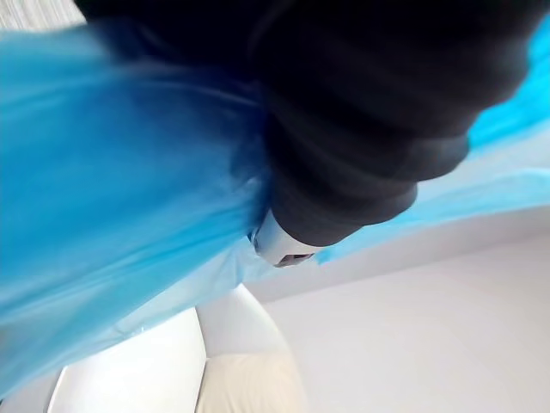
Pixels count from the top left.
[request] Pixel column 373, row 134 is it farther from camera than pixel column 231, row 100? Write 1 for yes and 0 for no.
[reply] 0
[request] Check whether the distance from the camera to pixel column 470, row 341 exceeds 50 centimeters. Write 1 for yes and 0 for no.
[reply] 1
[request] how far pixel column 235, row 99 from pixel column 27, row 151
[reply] 7.6 centimeters
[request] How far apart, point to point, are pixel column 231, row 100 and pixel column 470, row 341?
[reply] 133.0 centimeters
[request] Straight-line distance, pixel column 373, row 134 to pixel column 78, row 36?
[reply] 10.3 centimeters
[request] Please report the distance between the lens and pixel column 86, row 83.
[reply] 9.1 centimeters
